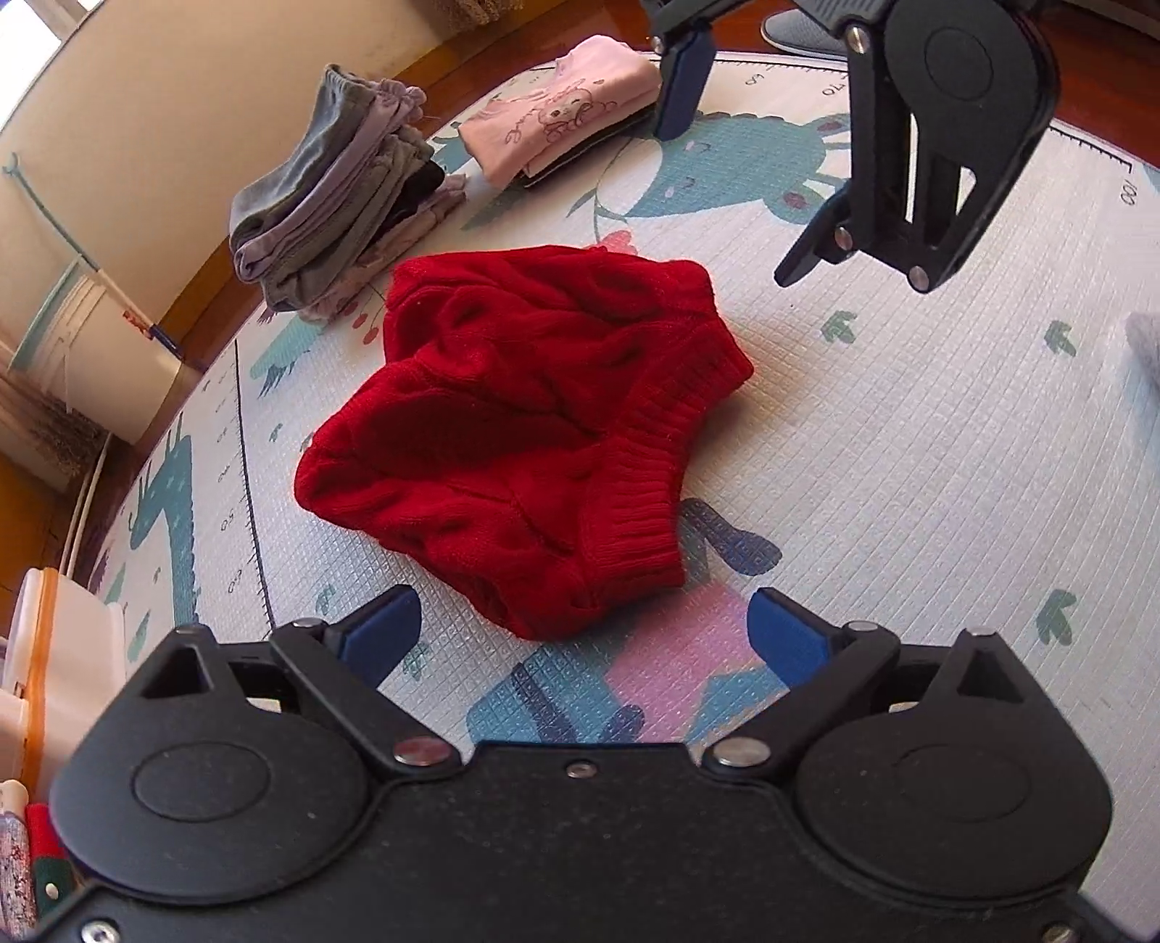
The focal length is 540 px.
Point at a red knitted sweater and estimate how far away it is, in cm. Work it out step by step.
Pixel: (523, 429)
Edge pixels: (455, 591), (626, 253)
Size in the image = sqrt((626 - 455)**2 + (591 - 253)**2) = 379 px
Real size ~ 20.7 cm
Distance = focal length * real size / size in the image = 540 * 20.7 / 379 = 29.5 cm
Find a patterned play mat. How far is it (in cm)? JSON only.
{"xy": [905, 450], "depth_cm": 22.9}
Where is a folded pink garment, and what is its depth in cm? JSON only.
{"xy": [566, 109], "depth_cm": 44.4}
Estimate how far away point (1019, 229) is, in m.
0.24
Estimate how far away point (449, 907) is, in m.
0.04
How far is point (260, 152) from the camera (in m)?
1.11
